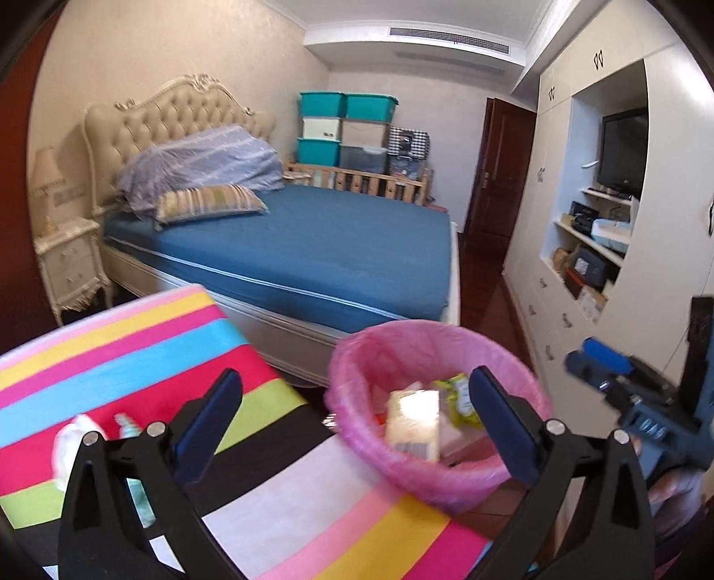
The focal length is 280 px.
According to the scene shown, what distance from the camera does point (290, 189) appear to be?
206.8 centimetres

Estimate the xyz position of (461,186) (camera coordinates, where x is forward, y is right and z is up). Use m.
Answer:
(3.458, 1.467, 1.519)

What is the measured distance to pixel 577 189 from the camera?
53.88 inches

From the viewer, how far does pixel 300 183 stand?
308.5cm

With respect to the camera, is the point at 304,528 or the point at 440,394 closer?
the point at 304,528

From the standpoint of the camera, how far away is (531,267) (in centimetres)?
182.3

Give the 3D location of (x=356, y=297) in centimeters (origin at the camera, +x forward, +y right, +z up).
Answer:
(77.1, -0.1, -0.8)

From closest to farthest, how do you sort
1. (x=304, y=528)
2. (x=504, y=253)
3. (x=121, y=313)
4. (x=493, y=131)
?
1. (x=304, y=528)
2. (x=121, y=313)
3. (x=493, y=131)
4. (x=504, y=253)

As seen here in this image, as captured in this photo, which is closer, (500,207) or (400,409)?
(400,409)

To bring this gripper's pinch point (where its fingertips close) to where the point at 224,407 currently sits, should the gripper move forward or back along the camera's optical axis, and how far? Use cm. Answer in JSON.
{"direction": "back", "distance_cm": 4.0}

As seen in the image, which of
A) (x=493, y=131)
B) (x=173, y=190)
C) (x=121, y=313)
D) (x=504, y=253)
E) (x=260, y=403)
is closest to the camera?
(x=260, y=403)

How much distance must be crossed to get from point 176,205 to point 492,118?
364.0cm

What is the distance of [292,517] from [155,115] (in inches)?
87.91

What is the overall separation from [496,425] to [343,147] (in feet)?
11.093

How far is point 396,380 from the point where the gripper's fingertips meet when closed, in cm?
28.2

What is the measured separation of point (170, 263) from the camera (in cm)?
98.8

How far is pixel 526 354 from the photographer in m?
1.516

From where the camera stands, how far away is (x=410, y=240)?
1.204 metres

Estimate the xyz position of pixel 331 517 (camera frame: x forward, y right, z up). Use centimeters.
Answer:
(15.6, -1.9, -16.7)

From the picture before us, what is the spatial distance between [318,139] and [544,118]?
8.339 ft

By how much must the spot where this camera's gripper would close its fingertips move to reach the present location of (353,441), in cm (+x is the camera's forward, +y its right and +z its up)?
(8.0, -0.2, -9.0)

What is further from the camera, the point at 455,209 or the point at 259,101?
the point at 455,209

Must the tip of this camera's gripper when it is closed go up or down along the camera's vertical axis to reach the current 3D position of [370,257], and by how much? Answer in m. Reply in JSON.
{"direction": "up", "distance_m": 0.162}

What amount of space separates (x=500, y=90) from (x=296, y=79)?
2.739 meters

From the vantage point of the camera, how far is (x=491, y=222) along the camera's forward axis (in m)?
3.310

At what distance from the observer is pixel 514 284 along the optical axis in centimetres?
214.1

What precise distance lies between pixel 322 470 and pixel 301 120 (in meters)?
3.817
